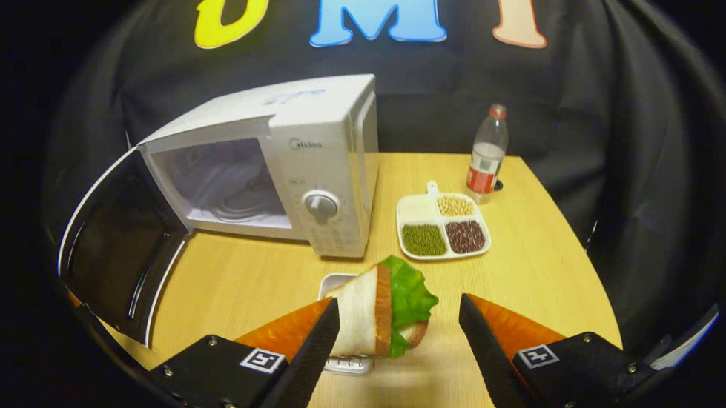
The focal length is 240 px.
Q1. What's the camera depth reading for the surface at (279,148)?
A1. About 23.5 cm from the camera.

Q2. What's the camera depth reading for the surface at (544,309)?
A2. About 24.0 cm from the camera.

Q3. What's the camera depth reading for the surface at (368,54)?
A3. About 49.6 cm from the camera.

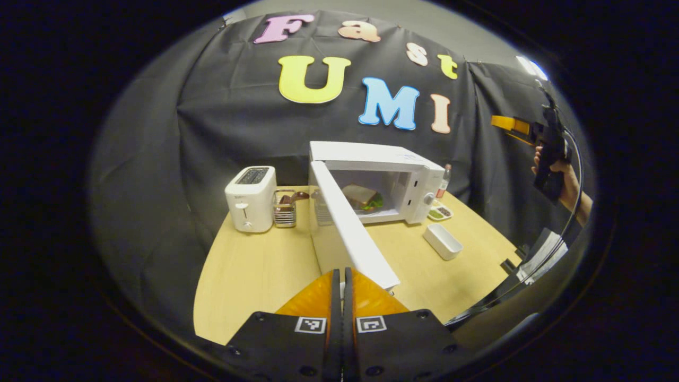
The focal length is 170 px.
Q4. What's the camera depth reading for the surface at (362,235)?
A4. About 18.4 cm from the camera.

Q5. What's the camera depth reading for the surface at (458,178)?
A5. About 103.1 cm from the camera.

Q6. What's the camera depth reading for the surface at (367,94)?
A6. About 70.5 cm from the camera.

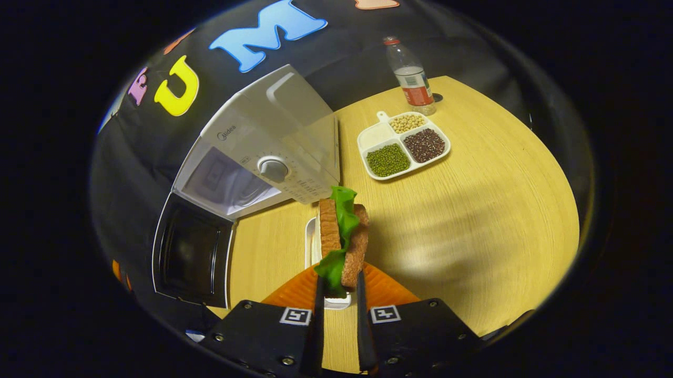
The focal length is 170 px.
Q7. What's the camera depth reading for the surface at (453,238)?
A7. About 17.1 cm from the camera.

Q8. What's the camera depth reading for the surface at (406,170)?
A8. About 24.3 cm from the camera.

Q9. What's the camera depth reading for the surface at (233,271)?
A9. About 38.3 cm from the camera.

